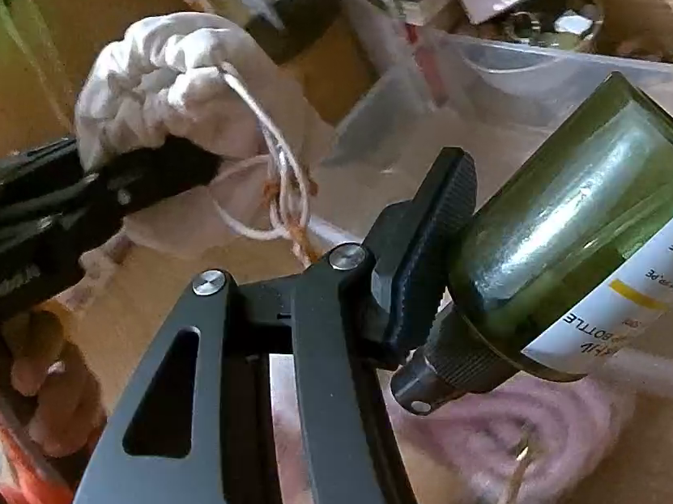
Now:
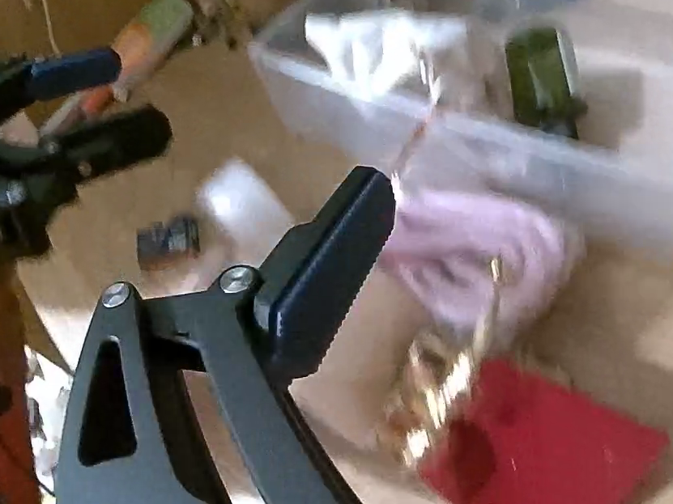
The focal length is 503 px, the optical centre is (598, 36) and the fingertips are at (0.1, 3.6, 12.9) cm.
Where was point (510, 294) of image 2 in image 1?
[550, 465]
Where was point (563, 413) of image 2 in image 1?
out of view
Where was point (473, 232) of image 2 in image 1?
[514, 397]
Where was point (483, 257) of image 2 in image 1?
[525, 424]
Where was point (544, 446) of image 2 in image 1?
out of view
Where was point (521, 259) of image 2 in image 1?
[563, 427]
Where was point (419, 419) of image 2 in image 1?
out of view
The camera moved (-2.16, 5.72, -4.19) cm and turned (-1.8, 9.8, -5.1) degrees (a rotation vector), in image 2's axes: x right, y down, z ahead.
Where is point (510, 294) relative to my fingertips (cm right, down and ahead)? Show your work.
Match in image 1: (550, 465)
Lens distortion: too large to triangulate
Estimated depth ~ 18.1 cm
Right of the camera ~ -3.5 cm
Down from the camera ~ 10.4 cm
Offset = (right, down, depth) - fingertips = (-3.5, 10.4, 18.1) - (0.1, 3.6, 12.9) = (-3.6, 6.8, 5.2) cm
Would closing now pinch that exact spot? no
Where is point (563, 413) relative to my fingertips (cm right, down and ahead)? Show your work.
Match in image 1: out of view, so can't triangulate
Estimated depth ~ 13.5 cm
Right of the camera ~ -1.2 cm
Down from the camera ~ 12.8 cm
Offset = (right, down, depth) - fingertips = (-1.2, 12.8, 13.5) - (0.1, 3.6, 12.9) = (-1.3, 9.2, 0.6) cm
Would closing now pinch that exact spot? no
